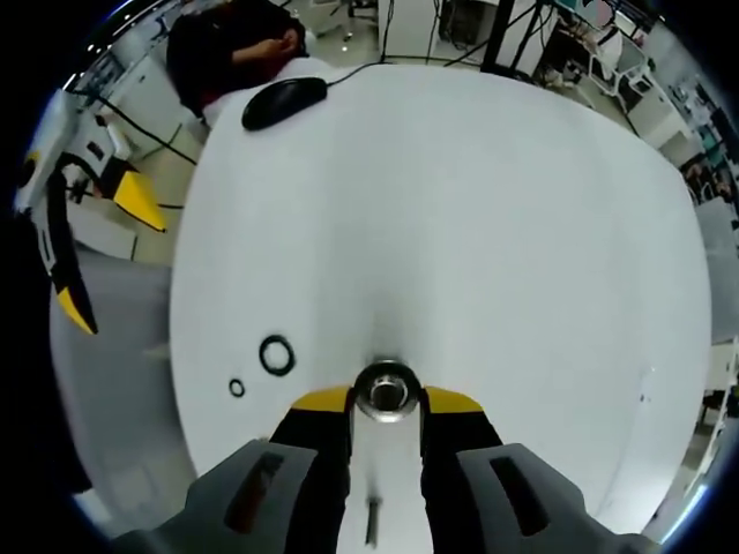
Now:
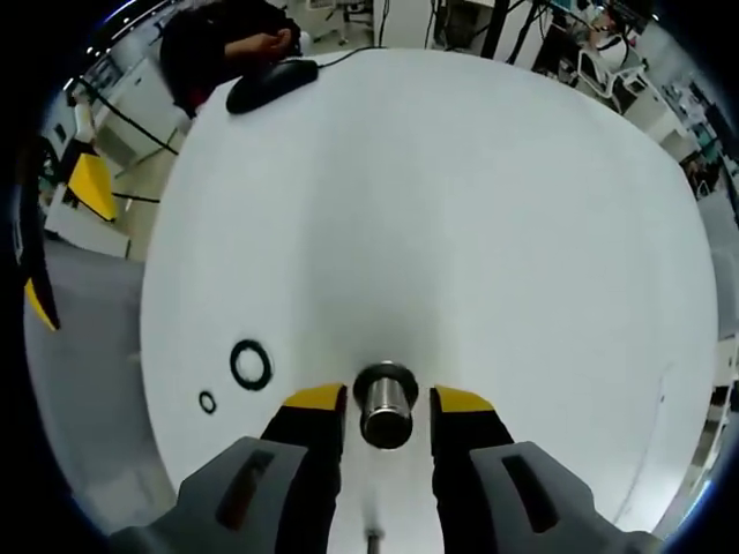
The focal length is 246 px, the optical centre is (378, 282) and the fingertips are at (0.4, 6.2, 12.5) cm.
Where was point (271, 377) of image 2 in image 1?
[295, 365]
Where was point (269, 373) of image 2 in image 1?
[293, 361]
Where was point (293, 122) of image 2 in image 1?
[306, 142]
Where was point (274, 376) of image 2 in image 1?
[297, 364]
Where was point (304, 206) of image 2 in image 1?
[318, 222]
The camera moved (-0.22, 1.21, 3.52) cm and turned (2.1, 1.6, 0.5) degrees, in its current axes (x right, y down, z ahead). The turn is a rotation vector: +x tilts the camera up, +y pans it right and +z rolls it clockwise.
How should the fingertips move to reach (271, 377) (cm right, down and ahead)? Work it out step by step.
In image 1: (295, 365)
Lens distortion: too large to triangulate
Estimated depth: about 14.0 cm
Right of the camera: about -6.9 cm
Down from the camera: about 6.2 cm
Offset = (right, down, depth) - fingertips = (-6.9, 6.2, 14.0) - (0.4, 6.2, 12.5) = (-7.3, 0.0, 1.5) cm
If I closed now, would that point be between the fingertips? no
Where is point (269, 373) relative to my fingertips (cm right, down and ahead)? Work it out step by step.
In image 1: (293, 361)
Lens distortion: too large to triangulate
Estimated depth: about 14.0 cm
Right of the camera: about -7.0 cm
Down from the camera: about 5.9 cm
Offset = (right, down, depth) - fingertips = (-7.0, 5.9, 14.0) - (0.4, 6.2, 12.5) = (-7.4, -0.3, 1.5) cm
If I closed now, would that point be between the fingertips? no
